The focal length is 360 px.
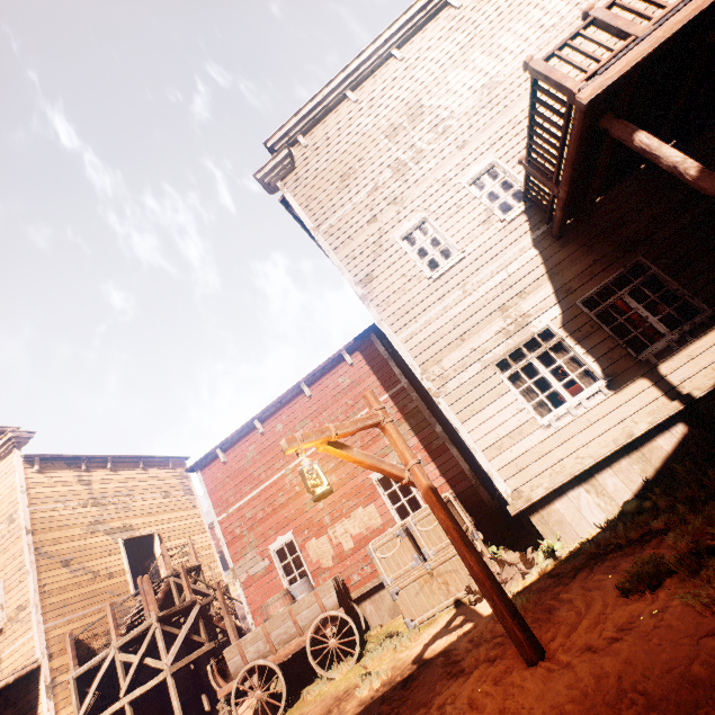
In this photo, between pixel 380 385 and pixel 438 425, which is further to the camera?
pixel 380 385

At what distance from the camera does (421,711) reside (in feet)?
13.6

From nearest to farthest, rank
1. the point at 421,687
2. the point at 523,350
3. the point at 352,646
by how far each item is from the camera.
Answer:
the point at 421,687
the point at 523,350
the point at 352,646

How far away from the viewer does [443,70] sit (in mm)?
9768

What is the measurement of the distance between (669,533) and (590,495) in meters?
2.19

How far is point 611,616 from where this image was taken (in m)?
3.56

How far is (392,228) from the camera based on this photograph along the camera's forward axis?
29.8 ft

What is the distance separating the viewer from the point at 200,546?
1810 cm

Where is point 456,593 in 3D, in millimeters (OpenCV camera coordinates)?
(1999, 4766, 7251)

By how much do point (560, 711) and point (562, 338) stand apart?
18.7 ft

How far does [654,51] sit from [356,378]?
918cm

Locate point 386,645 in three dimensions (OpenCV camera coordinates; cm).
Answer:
(59, 576, 719)

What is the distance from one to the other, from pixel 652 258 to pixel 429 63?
792cm

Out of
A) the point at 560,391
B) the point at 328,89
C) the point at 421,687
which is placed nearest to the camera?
the point at 421,687

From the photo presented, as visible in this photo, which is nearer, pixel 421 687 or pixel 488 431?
pixel 421 687

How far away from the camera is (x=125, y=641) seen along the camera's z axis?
10.6 meters

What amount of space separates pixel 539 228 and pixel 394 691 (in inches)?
341

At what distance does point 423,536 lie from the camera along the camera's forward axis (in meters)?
7.80

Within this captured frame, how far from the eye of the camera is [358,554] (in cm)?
1018

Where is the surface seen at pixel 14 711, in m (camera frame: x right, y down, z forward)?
(-10.26, 10.57, 10.73)

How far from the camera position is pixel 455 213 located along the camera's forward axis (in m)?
8.52

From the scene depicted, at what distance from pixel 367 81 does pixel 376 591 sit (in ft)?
48.0

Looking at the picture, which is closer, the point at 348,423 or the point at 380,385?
the point at 348,423
